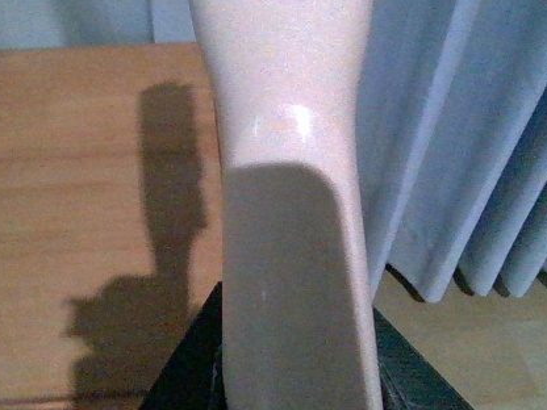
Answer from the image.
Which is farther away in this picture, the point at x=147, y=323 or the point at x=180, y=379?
the point at x=147, y=323
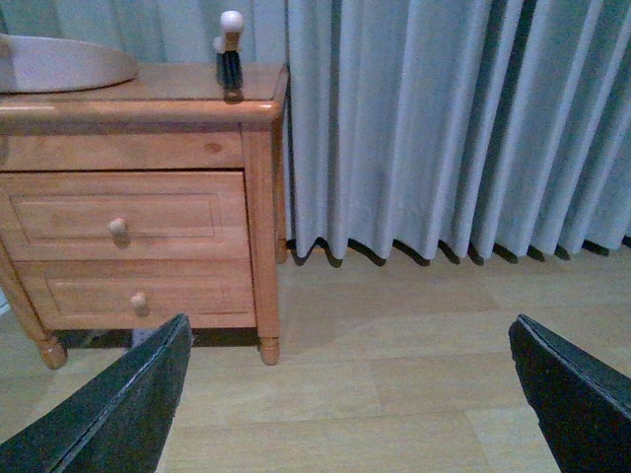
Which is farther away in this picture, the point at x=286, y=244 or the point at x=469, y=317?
the point at x=286, y=244
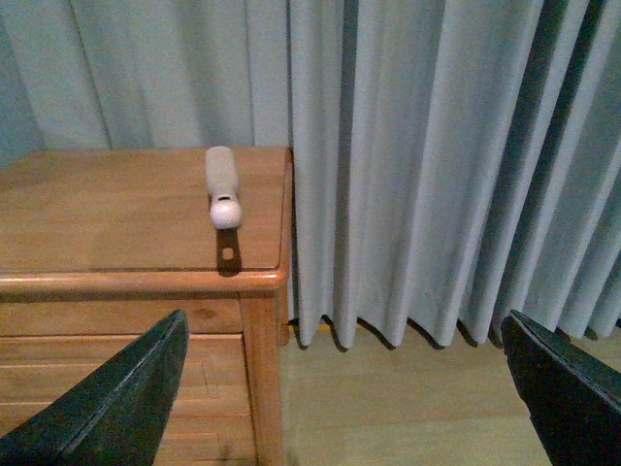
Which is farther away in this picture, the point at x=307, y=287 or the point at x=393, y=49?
the point at x=307, y=287
